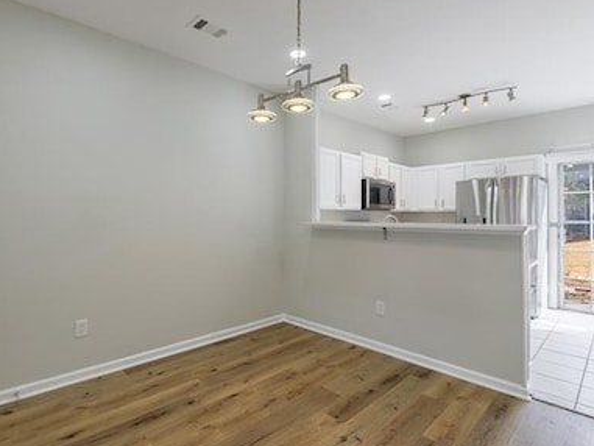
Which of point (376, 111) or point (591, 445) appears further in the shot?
point (376, 111)

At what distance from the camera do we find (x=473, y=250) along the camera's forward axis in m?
2.99

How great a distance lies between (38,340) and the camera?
100 inches

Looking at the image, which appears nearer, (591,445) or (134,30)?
(591,445)

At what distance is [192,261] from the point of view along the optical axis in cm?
351

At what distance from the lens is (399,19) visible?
2.82 meters

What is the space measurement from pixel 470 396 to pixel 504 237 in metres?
1.17

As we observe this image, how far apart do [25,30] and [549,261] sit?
6.45 m

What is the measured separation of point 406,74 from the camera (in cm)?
388

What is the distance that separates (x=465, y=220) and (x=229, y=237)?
345 centimetres

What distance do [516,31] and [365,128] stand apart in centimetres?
279

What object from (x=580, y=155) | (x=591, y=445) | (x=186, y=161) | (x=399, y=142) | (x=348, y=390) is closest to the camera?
(x=591, y=445)

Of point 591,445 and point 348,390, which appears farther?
point 348,390

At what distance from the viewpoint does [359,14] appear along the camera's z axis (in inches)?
108

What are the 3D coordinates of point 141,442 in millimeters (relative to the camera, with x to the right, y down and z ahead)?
(-917, 1265, 2092)

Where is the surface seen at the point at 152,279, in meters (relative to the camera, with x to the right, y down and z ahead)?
(-1.32, 0.50, 3.20)

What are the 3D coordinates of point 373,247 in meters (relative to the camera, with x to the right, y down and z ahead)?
(0.72, 0.22, 3.63)

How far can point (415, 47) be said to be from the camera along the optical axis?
3.29m

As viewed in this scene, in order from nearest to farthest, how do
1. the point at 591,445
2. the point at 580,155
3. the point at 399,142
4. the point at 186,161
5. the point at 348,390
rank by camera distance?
the point at 591,445, the point at 348,390, the point at 186,161, the point at 580,155, the point at 399,142

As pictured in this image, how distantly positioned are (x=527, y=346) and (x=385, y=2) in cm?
265

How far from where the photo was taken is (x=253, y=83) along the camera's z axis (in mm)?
4050

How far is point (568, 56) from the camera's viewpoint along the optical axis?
138 inches

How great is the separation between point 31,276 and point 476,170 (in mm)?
5669
